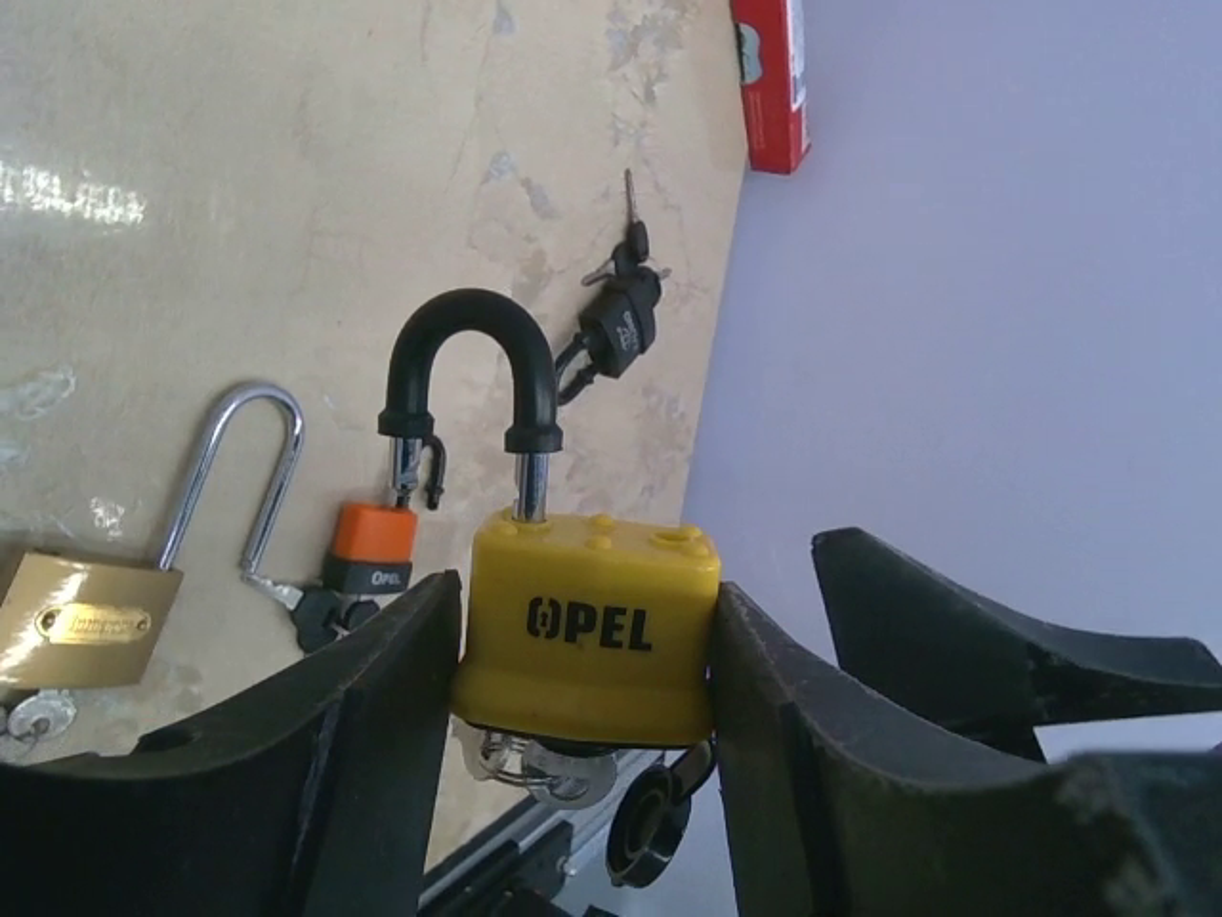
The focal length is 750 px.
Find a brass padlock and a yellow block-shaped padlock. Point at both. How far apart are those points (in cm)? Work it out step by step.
Brass padlock: pixel (83, 619), depth ≈ 25.5 cm
Yellow block-shaped padlock: pixel (592, 606), depth ≈ 12.5 cm
Offset in the image plane ≈ 18.5 cm
Depth offset = 25.5 - 12.5 = 13.0 cm
Total distance = √(offset in the image plane² + depth offset²) = √(18.5² + 13.0²) = 22.6 cm
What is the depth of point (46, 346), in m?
0.24
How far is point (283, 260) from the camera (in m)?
0.30
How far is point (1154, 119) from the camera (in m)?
0.57
